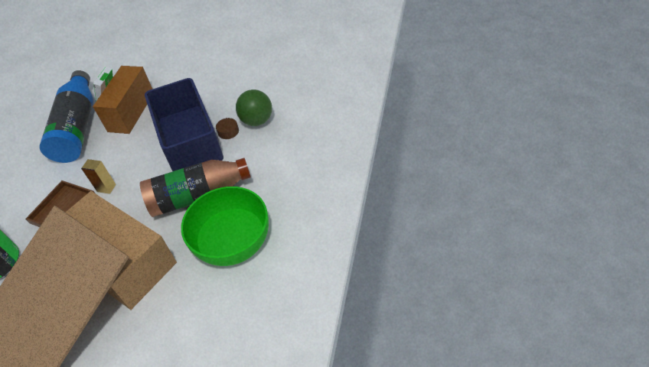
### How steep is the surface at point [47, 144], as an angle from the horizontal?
90 deg

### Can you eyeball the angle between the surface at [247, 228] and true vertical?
90 deg

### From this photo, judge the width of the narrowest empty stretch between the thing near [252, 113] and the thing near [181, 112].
4.3 cm

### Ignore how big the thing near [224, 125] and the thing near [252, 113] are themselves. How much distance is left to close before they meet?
0.7 cm

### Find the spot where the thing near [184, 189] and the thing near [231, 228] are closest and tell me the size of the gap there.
0.5 cm

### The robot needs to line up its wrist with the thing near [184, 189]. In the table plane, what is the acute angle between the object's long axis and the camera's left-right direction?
20 deg

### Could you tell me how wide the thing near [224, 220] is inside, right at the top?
10.6 cm

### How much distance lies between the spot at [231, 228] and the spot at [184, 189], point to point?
8.1 cm

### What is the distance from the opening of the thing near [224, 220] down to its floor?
3.5 cm

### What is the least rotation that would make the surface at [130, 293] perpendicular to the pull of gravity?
90 deg

